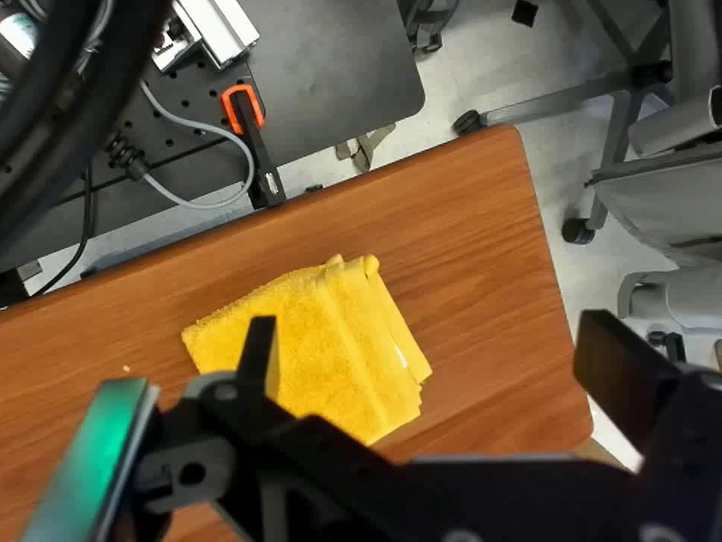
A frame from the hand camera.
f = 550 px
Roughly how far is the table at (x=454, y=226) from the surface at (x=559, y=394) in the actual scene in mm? 215 millimetres
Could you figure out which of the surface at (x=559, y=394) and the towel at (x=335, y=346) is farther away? the surface at (x=559, y=394)
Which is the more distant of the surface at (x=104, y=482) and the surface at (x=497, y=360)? the surface at (x=497, y=360)
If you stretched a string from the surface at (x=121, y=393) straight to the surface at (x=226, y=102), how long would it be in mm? 399 millimetres
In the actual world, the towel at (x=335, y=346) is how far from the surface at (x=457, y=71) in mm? 1001 millimetres
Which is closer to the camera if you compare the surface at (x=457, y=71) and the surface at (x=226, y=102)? the surface at (x=226, y=102)
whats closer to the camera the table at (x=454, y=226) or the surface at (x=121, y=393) the surface at (x=121, y=393)
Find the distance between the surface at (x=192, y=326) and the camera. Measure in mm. 456 millimetres
